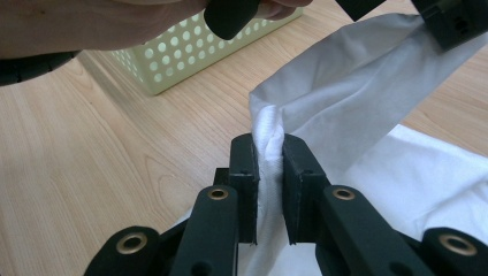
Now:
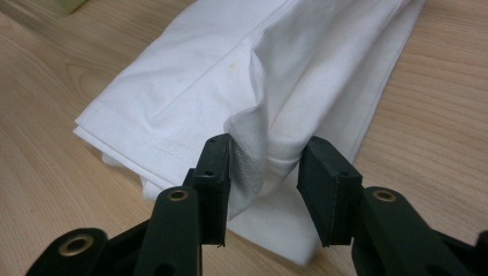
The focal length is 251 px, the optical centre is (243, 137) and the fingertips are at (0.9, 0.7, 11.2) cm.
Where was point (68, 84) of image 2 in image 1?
[146, 181]
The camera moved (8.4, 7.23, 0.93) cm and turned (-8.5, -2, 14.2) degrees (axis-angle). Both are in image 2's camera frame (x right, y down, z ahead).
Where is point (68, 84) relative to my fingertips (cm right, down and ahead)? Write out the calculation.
In image 1: (146, 181)
Lens distortion: small
Corrected for the turn = (146, 181) rotated by (8.5, 2, -14.2) degrees = (167, 164)
Parallax in x = 167 - 68 = 99 px
Pixels from centre = 167 - 243 = -76 px
Depth = (focal length * move right - pixels from centre * move ahead) / parallax = (251 * 8.4 - (-76) * 0.93) / 99 = (2108.4 - (-70.68)) / 99 = 2179.08 / 99 = 22.0 cm
Right of the camera ~ -15.5 cm
Down from the camera ~ -4.7 cm
Offset = (right, down, depth) - fingertips = (-15.5, -4.7, 22.0) - (0.9, 0.7, 11.2) = (-16.4, -5.4, 10.8) cm
Is that point where the fingertips would close? no
